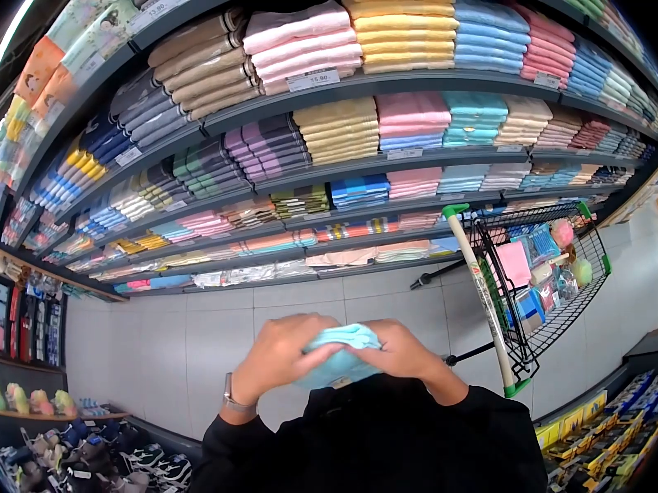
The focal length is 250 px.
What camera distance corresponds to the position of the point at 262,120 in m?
0.548

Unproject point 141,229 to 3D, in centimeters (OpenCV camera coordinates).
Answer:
(-85.2, -8.5, 92.2)

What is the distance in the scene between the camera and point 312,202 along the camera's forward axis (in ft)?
2.891

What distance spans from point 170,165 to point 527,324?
1.401 metres

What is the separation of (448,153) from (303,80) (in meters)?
0.496

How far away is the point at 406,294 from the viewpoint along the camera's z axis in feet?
4.868

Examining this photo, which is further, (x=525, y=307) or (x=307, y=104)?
(x=525, y=307)

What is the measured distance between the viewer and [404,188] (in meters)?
0.864

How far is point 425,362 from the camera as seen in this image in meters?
0.289

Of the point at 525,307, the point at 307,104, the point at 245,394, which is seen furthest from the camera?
the point at 525,307

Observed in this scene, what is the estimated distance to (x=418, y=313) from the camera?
4.801ft

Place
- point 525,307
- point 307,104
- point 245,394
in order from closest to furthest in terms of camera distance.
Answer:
point 245,394
point 307,104
point 525,307

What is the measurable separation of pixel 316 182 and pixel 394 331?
2.006 ft

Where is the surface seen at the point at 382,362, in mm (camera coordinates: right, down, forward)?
(66, 140, 279)

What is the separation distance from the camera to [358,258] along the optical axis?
4.444ft

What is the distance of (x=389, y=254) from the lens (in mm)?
1335

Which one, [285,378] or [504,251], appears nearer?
[285,378]

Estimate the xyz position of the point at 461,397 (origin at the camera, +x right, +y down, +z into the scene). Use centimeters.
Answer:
(20.4, 22.4, 29.4)

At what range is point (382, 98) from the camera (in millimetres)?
565

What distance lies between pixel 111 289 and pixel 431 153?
9.962ft

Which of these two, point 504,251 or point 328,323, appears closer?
point 328,323

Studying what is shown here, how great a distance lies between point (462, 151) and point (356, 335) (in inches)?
27.06

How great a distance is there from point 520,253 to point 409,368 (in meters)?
0.858
